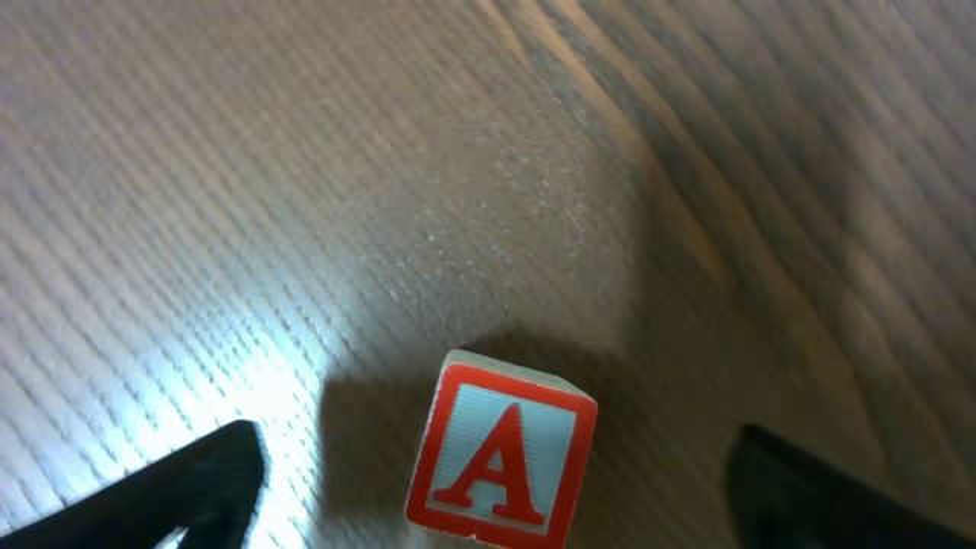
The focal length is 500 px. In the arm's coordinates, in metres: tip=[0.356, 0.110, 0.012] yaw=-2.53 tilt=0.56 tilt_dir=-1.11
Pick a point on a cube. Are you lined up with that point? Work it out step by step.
Cube: pixel (496, 482)
Where the gripper would land: (486, 450)
Offset right in the picture ≈ 0.002 m
Offset up in the picture ≈ -0.005 m
Picture right, in the arm's axes = (cos(yaw), sin(yaw)) = (cos(-2.53), sin(-2.53)) = (-0.819, -0.574)
Picture up, in the arm's axes = (-sin(yaw), cos(yaw)) = (0.574, -0.819)
Move = offset right · picture right + offset up · picture up = 0.002 · (-0.819, -0.574) + (-0.005) · (0.574, -0.819) = (-0.005, 0.003) m
Goal = tip + move = (0.356, 0.110) + (-0.005, 0.003) = (0.351, 0.113) m
Distance to move = √((-0.005)² + 0.003²) = 0.006 m
Lined up (within 0.02 m)? 0.006 < 0.02, so yes
